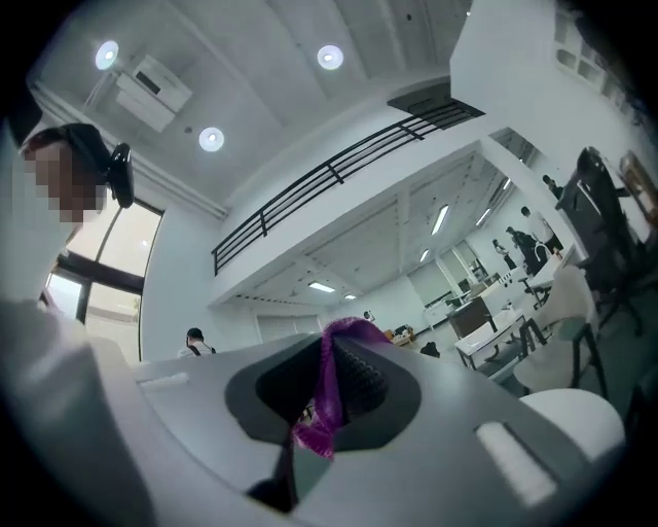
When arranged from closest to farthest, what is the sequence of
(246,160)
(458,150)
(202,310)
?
1. (458,150)
2. (202,310)
3. (246,160)

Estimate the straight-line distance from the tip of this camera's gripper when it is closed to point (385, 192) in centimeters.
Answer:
208.3

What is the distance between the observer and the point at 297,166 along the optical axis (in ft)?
10.40

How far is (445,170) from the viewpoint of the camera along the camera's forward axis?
85.86 inches

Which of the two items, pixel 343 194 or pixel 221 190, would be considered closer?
pixel 343 194

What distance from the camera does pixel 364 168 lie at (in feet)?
7.61

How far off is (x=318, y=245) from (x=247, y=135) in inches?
115.86

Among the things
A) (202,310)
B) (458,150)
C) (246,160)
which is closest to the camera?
(458,150)

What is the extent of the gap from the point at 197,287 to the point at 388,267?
18.386 ft

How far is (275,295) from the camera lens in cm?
407.3

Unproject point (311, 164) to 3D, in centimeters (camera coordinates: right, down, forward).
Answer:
(-36.7, -196.3, 301.9)

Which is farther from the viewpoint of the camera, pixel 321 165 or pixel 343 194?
pixel 321 165

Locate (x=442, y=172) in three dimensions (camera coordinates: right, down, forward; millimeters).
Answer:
(2022, -1495, 2204)

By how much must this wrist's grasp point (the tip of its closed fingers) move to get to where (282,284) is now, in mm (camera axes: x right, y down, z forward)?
(-1103, 614, 3532)

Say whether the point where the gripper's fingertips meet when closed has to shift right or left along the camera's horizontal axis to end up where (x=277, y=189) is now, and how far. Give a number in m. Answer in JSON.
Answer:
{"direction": "left", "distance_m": 1.119}

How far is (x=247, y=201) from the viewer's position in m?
3.57

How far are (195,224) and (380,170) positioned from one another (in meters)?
4.21

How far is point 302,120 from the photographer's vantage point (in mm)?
2945

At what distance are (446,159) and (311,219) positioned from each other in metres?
2.10

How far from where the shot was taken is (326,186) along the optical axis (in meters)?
2.44

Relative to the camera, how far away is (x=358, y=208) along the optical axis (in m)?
1.94

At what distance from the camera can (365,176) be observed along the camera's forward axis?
1.96 m

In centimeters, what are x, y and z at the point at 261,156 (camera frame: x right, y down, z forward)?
(-159.0, -238.1, 319.2)

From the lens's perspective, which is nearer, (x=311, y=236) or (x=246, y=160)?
(x=311, y=236)

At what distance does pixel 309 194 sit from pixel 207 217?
316.7 centimetres

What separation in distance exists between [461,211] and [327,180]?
4284 millimetres

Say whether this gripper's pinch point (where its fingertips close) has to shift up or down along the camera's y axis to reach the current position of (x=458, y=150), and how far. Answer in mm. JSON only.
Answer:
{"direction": "up", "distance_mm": 1526}
